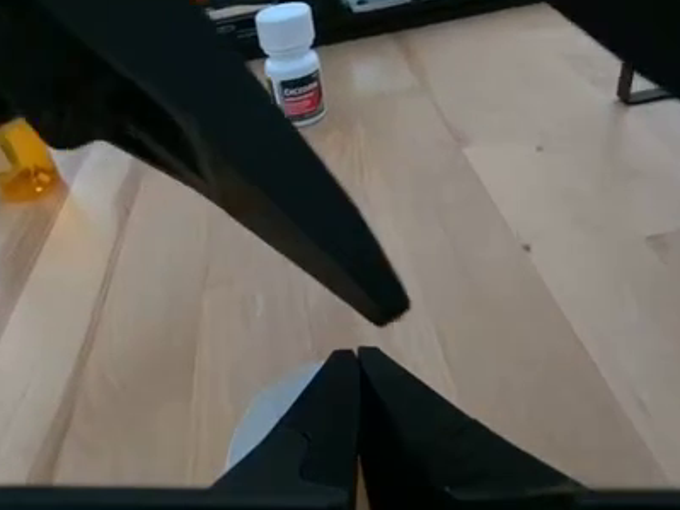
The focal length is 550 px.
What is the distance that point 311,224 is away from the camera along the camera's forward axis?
3.06 inches

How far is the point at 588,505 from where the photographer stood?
0.035 m

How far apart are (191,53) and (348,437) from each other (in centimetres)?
5.3

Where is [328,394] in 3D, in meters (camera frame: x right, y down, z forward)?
(-0.002, 0.021, 0.082)

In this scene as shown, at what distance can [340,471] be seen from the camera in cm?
6.0

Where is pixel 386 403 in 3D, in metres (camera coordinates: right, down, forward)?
(0.007, 0.022, 0.080)

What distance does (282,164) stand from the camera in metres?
0.076

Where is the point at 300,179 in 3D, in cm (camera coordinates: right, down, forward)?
(-0.6, -1.0, 7.7)

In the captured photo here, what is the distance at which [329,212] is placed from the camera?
0.079 meters

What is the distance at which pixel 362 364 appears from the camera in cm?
9.8

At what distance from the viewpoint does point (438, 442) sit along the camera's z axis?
0.068m

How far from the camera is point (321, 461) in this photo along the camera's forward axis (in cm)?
6.1

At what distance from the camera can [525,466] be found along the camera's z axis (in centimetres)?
6.2
